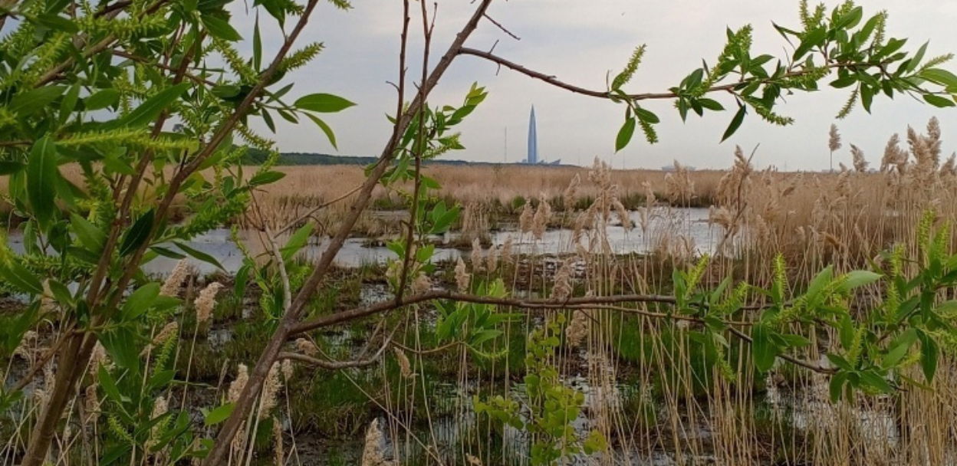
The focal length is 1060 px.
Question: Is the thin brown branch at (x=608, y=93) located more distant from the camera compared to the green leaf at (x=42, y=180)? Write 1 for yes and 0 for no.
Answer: 1

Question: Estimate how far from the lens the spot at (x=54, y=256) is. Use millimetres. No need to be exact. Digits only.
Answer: 1071

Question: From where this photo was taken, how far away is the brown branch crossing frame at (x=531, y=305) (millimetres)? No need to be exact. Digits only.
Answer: 1287

